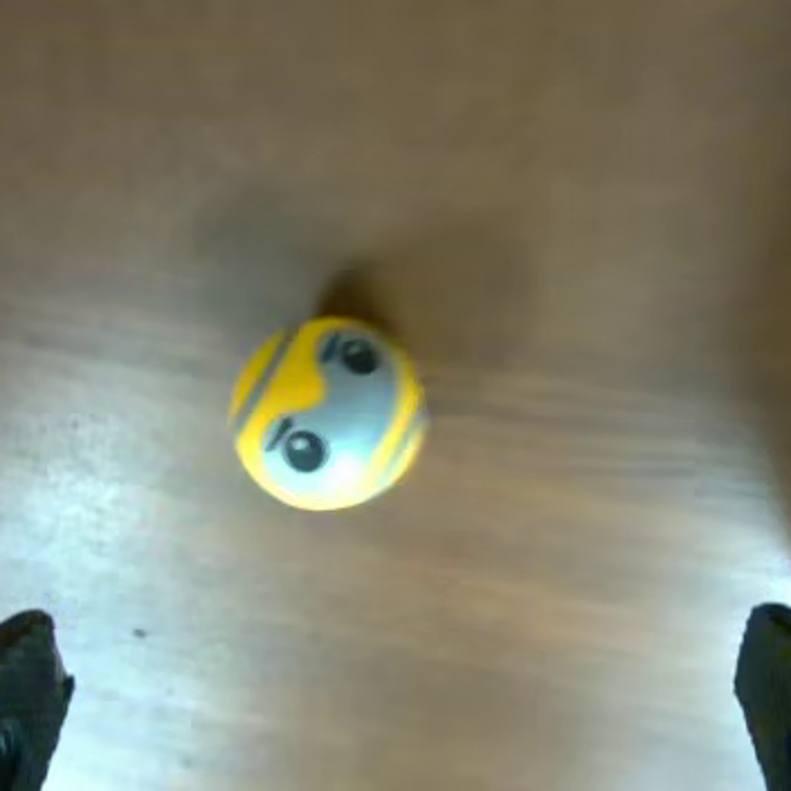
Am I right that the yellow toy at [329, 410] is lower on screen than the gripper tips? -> No.
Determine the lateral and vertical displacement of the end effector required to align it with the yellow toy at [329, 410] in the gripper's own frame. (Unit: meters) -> It's 0.022 m to the left and 0.027 m down.
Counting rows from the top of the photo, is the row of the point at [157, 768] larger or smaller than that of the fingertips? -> The row number is larger for the point at [157, 768].
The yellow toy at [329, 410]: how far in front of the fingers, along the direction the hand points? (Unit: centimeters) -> 11.7 cm from the fingertips.
